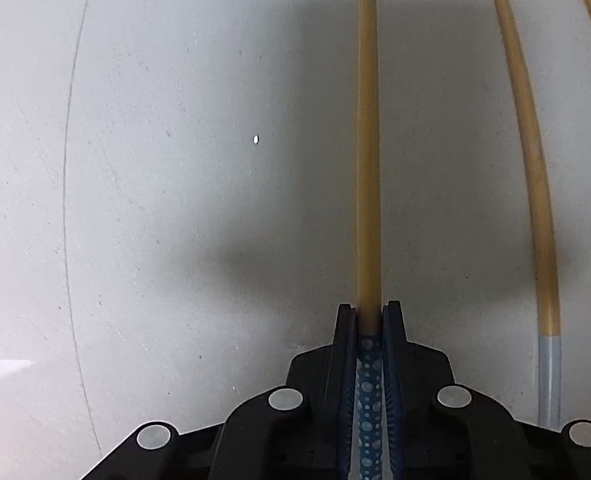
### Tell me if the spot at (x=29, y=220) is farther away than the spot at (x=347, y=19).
Yes.

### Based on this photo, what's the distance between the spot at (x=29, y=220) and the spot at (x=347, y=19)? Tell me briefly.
approx 6.5 inches

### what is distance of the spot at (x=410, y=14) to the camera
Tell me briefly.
About 5.6 inches from the camera.

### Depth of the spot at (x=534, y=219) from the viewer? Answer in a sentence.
Its depth is about 5.3 inches.

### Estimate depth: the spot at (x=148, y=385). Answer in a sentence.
It's 6.2 inches away.

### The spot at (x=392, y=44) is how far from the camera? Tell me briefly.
Roughly 5.6 inches from the viewpoint.

